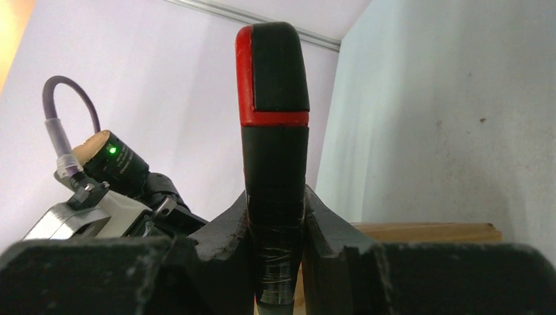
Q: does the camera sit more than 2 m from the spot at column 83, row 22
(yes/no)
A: No.
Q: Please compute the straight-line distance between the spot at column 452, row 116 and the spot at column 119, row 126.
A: I'd say 0.840 m.
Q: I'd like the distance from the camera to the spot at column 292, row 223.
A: Somewhere near 0.096 m.
